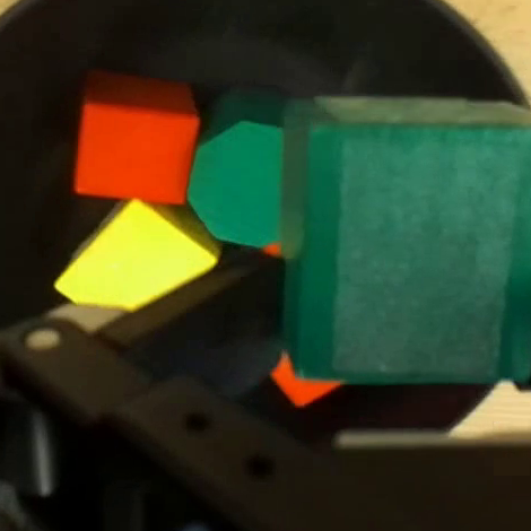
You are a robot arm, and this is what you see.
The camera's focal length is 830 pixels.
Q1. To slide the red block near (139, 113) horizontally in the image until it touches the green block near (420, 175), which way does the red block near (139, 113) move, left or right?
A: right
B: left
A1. A

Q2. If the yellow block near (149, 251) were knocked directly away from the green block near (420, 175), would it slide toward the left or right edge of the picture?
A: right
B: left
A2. B

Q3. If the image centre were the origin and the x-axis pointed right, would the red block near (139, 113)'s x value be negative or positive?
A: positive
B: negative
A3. B

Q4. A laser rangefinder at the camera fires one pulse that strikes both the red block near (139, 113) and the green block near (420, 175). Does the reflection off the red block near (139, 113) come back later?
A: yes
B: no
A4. A

